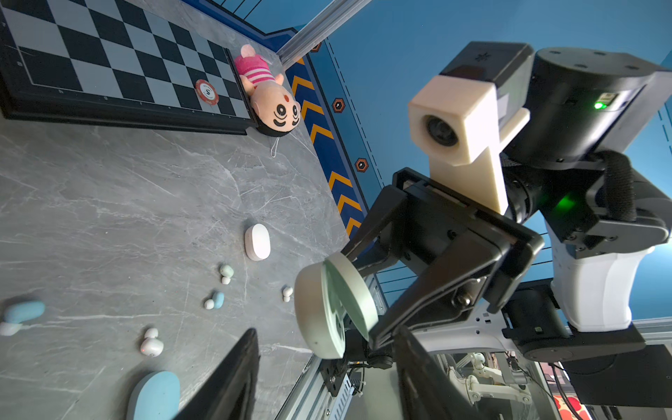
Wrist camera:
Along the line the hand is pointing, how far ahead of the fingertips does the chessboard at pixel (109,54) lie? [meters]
0.27 m.

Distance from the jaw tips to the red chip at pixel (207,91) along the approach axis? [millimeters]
Estimated 371 mm.

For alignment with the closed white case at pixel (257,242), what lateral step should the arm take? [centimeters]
12 cm to the left.

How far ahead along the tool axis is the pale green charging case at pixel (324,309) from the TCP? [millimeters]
About 20 mm.

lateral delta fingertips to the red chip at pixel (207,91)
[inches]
It comes to 8 in to the left.

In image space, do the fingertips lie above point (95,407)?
Yes.

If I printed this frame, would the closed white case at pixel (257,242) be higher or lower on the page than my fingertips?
In the frame, the closed white case at pixel (257,242) appears higher than the fingertips.

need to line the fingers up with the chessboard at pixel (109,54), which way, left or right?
left

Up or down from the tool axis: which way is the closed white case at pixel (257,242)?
It's down in the gripper's frame.

